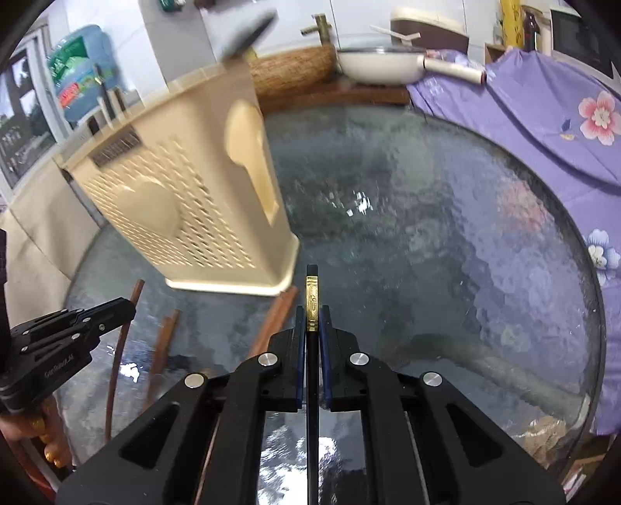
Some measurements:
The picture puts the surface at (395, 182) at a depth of 9.8 inches.
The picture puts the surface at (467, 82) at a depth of 15.9 inches.
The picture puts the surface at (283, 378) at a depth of 2.8 inches.
